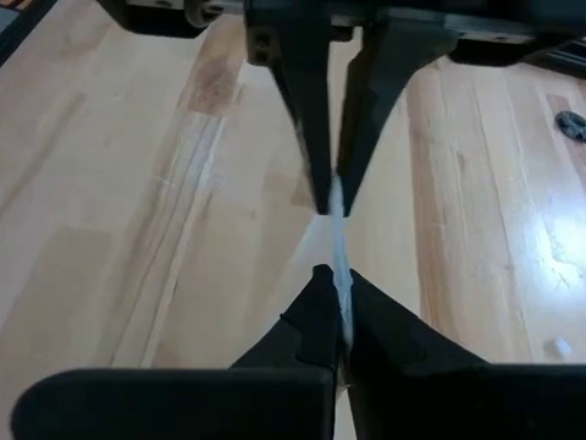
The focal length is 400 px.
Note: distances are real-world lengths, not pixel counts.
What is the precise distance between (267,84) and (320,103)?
10.94 inches

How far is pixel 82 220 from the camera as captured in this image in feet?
0.970

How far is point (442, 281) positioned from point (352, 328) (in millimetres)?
266

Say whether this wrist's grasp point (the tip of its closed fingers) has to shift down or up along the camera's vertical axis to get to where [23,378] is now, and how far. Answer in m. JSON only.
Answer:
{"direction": "down", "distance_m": 0.075}

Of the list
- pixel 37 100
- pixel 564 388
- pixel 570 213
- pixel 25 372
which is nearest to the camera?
pixel 564 388

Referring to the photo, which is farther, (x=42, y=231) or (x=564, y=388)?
(x=42, y=231)

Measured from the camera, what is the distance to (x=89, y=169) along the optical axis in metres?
0.319

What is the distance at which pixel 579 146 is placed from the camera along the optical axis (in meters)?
0.456

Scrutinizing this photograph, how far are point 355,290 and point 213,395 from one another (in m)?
0.059

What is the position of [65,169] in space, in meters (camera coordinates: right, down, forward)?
(-0.178, -0.040, 0.315)

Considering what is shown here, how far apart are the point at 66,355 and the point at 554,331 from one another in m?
0.363

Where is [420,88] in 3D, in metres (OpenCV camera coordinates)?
(0.150, -0.154, 0.457)

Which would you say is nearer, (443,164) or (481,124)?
(443,164)

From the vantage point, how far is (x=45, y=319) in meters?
0.256

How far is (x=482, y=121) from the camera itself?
44.6cm

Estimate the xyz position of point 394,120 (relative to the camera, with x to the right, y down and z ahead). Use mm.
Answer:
(109, -106, 419)

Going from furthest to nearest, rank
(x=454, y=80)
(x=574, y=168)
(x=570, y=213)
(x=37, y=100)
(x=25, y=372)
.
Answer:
(x=454, y=80) → (x=574, y=168) → (x=570, y=213) → (x=37, y=100) → (x=25, y=372)

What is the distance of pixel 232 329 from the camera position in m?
0.273

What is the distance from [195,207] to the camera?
1.045ft

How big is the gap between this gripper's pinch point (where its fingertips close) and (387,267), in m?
0.223

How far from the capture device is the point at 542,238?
368 millimetres

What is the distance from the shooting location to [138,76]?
0.384 m

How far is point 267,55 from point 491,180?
0.316 m

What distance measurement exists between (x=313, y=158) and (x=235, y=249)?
162 millimetres

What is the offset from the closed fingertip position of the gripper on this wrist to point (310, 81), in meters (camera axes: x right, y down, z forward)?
(-0.008, -0.070, 0.040)

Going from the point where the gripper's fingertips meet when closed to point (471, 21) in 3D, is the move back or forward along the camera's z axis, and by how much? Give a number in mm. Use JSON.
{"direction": "forward", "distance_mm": 43}

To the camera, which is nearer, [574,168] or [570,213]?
[570,213]
